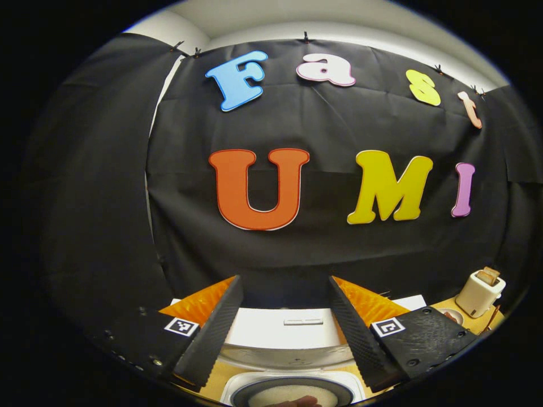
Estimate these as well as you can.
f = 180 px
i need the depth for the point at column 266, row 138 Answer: 20 in.
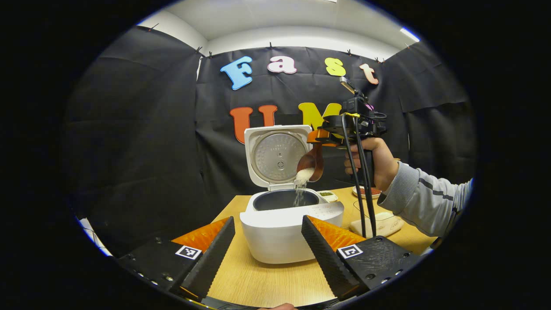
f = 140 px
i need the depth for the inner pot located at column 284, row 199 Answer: 18 in.
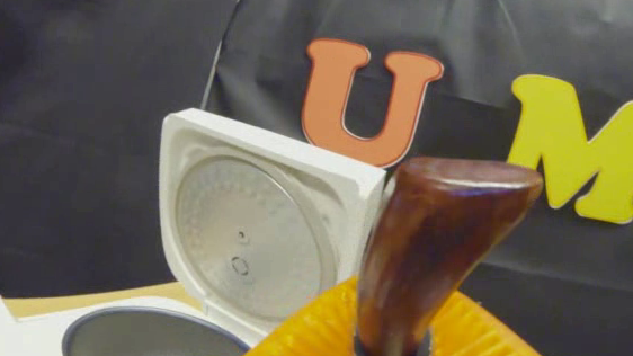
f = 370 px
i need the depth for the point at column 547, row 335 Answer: 24 in.
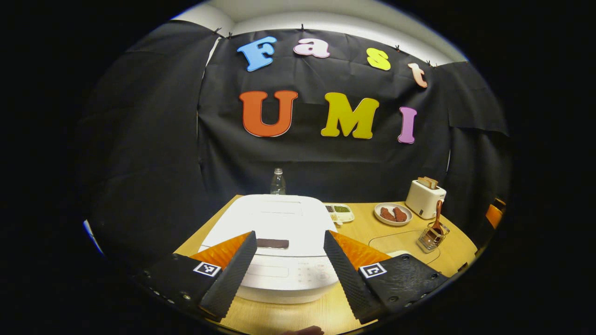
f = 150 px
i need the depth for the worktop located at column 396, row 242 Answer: 14 in.
